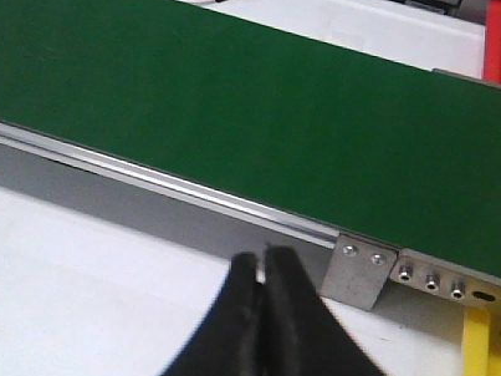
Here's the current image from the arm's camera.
Query: Which side of the green conveyor seen at [368, 146] is its near side to the gripper, right or left, as the camera sees it?
Result: left
Query: If you stood in front of the camera facing into its lens, which hand would be on the side of the green conveyor seen at [368, 146]: left or right?
Result: left
